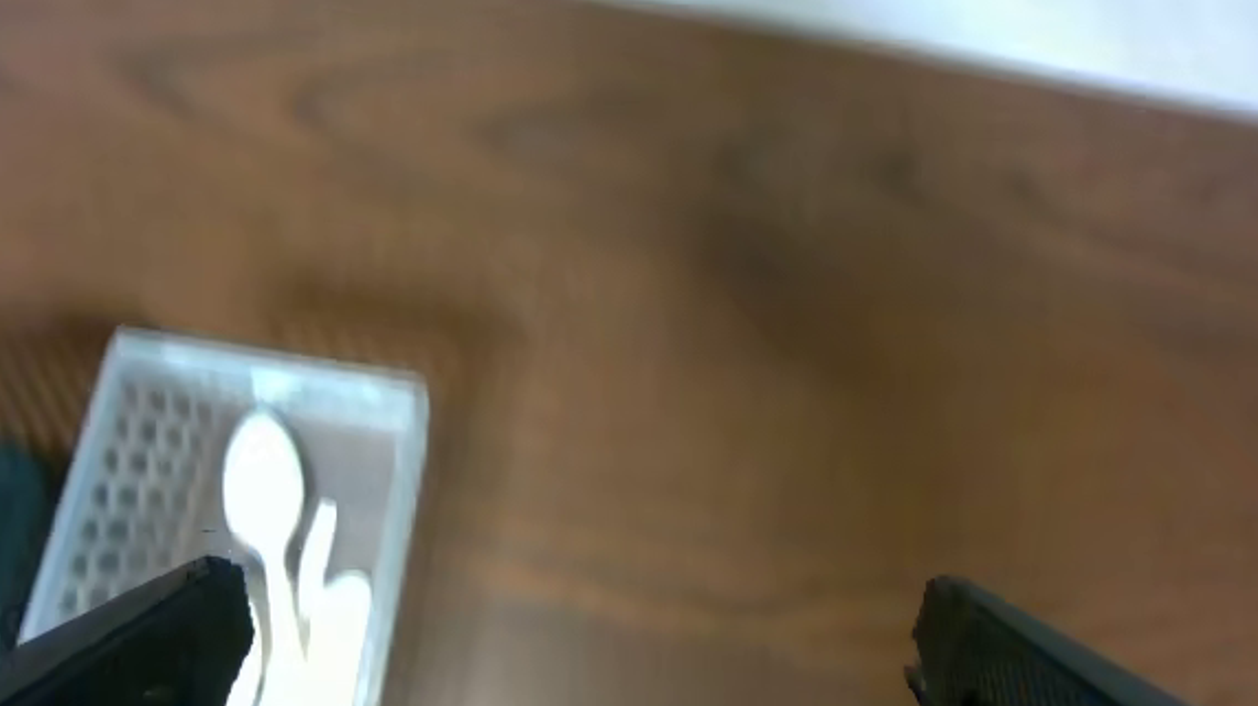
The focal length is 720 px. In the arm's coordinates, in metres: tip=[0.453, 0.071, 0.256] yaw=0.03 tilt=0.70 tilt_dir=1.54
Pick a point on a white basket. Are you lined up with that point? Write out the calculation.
White basket: at (146, 410)
Going straight down, the gripper lands at: (551, 576)
Offset right in the image: about -0.169 m
Offset up in the image: about 0.066 m
Image right, in the arm's axes = (cos(yaw), sin(yaw)) = (cos(0.03), sin(0.03)) = (1.000, 0.030)
Image up, in the arm's axes = (-sin(yaw), cos(yaw)) = (-0.030, 1.000)
Move = offset right * image right + offset up * image up = -0.169 * (1.000, 0.030) + 0.066 * (-0.030, 1.000) = (-0.171, 0.061) m
New position = tip + move = (0.453, 0.071) + (-0.171, 0.061) = (0.282, 0.132) m
Length of the move = sqrt((-0.171)^2 + 0.061^2) = 0.182 m
Lined up (within 0.02 m)? 0.182 >= 0.02, so no
